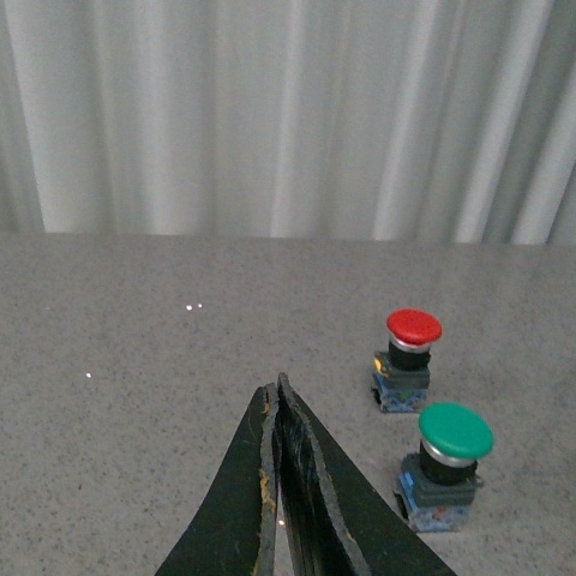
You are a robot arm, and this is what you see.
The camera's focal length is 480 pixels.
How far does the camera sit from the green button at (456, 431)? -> around 0.252 m
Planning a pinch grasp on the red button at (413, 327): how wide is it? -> around 0.036 m
